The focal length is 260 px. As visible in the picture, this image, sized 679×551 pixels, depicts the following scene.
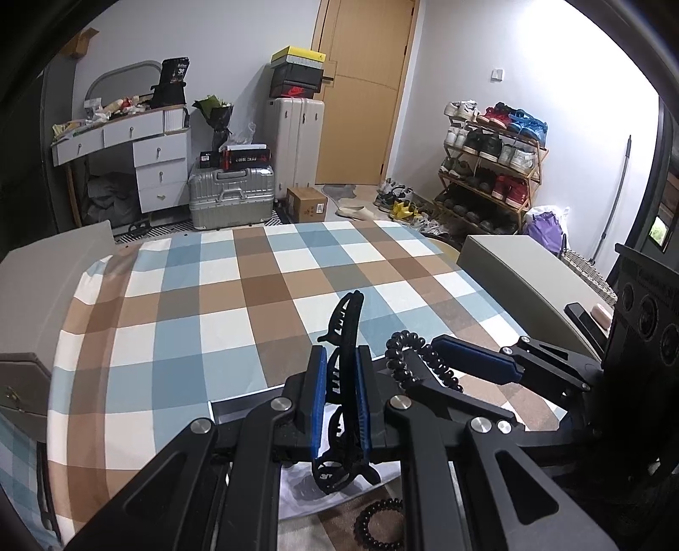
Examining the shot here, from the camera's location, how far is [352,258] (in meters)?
0.456

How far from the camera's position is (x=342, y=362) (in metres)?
0.115

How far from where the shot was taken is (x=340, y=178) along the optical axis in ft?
7.319

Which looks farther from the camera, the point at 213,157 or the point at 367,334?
the point at 213,157

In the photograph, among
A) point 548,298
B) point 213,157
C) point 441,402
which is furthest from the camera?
point 213,157

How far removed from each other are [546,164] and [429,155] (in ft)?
3.462

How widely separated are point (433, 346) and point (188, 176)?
64.36 inches

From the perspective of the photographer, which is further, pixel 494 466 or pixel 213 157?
pixel 213 157

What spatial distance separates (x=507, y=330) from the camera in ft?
1.192

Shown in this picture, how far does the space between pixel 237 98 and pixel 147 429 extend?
2015mm

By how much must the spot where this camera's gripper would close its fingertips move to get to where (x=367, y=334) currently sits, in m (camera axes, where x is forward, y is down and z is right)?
(0.190, 0.020, 0.034)

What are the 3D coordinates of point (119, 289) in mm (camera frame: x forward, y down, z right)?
(298, -1, -340)

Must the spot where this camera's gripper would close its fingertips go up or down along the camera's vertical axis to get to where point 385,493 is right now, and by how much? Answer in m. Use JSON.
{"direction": "down", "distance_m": 0.138}

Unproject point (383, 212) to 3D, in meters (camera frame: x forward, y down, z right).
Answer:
(1.807, -0.554, 0.311)

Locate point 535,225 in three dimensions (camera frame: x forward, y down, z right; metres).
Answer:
(1.071, -0.342, 1.037)

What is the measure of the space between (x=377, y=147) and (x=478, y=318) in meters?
2.249

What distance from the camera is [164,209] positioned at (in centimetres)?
132.4

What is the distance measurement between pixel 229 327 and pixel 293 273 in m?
0.138

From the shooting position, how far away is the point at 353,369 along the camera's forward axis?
0.371ft

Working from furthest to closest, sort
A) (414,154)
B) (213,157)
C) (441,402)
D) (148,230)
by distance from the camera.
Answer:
(414,154)
(148,230)
(213,157)
(441,402)

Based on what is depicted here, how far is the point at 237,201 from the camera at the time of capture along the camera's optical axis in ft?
4.099

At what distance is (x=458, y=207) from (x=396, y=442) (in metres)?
1.699

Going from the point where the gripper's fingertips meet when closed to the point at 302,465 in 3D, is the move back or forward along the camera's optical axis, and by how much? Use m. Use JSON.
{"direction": "forward", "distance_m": 0.055}

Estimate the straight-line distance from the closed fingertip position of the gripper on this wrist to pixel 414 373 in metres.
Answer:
0.039

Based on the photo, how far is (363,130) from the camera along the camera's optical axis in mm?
1993

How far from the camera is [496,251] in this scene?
48.6 cm

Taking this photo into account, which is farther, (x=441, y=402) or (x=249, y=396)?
(x=249, y=396)
